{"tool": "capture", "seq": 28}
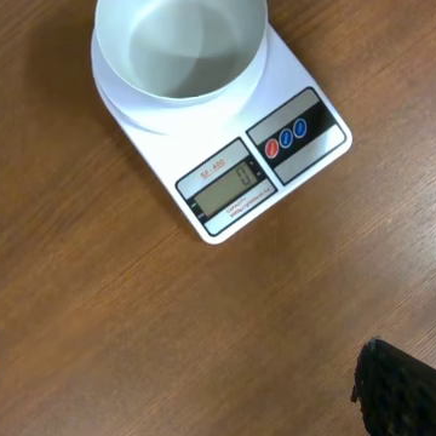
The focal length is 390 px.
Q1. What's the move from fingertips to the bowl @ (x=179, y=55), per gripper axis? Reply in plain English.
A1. In the end effector's own frame, reaching the bowl @ (x=179, y=55) takes a move of 0.0 cm right, 5.2 cm up and 26.8 cm forward.

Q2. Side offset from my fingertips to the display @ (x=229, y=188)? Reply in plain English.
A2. The side offset from the fingertips to the display @ (x=229, y=188) works out to 4.1 cm right.

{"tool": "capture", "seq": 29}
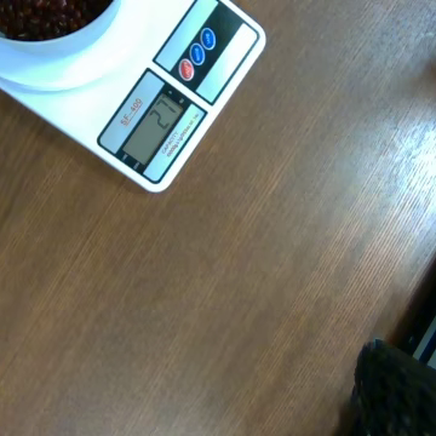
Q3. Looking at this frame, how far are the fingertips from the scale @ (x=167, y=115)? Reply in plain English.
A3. Distance from the claw tips to the scale @ (x=167, y=115) is estimated at 22.7 cm.

